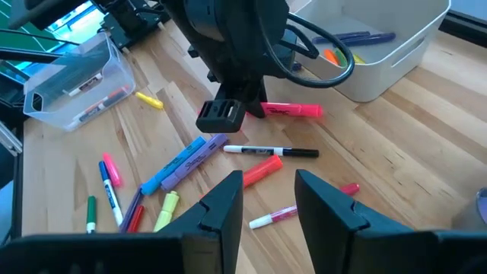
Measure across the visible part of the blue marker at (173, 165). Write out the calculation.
Physical size ~ 12.1 cm
Opposite edges: (142, 193), (204, 140)
Size in pixels = sqrt((204 - 142)**2 + (193 - 140)**2) = 82 px
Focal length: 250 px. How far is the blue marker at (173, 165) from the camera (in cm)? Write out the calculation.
Depth = focal length * physical size / size in pixels = 250 * 12.1 / 82 = 36.9 cm
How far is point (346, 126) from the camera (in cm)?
32.9
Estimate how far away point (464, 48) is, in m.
0.33
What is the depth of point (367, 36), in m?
0.38
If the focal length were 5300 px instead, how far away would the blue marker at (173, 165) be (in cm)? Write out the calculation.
Depth = focal length * physical size / size in pixels = 5300 * 12.1 / 82 = 782.1 cm
